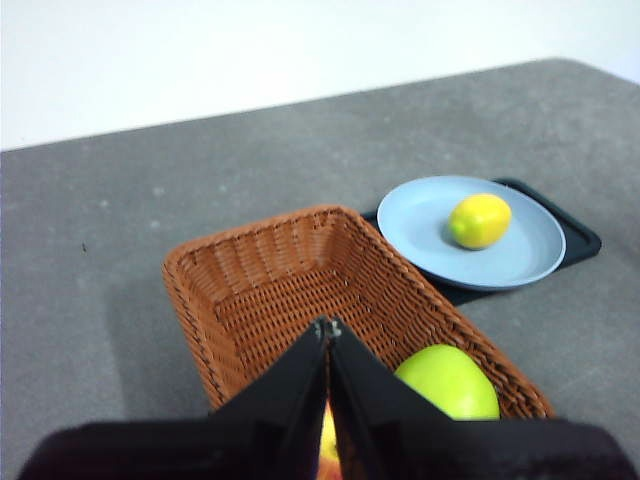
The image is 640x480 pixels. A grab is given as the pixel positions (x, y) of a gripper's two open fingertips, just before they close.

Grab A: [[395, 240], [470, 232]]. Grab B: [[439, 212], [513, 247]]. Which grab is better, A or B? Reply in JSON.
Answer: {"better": "B", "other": "finger_hits_object"}

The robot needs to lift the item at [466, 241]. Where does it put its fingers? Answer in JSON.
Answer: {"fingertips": [[440, 229], [513, 223]]}

